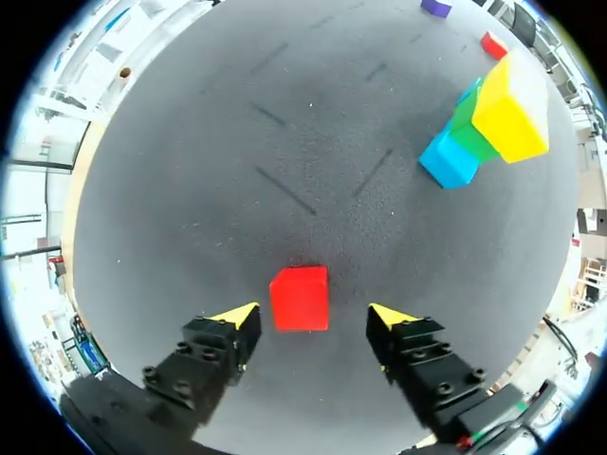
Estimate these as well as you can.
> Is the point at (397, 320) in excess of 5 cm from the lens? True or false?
true
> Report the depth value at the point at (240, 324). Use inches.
about 3.2 in
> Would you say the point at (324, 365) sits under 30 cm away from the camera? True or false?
true
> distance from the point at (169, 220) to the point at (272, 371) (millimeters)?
about 153 mm
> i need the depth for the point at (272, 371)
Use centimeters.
about 13.6 cm
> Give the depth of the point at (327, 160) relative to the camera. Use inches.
about 4.9 in
